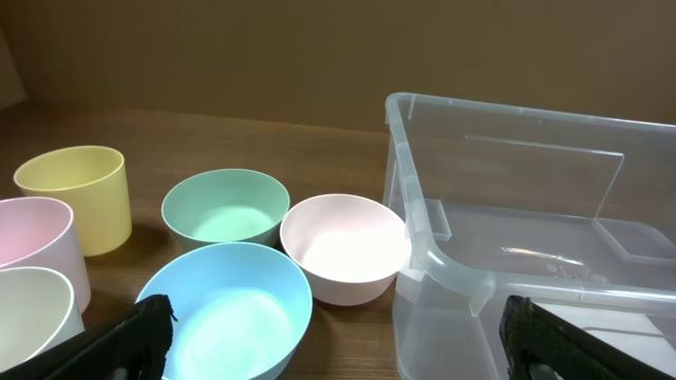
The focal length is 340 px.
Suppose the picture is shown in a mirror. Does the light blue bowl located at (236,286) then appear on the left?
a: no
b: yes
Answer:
a
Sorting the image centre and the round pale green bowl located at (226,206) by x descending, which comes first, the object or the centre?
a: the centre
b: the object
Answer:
a
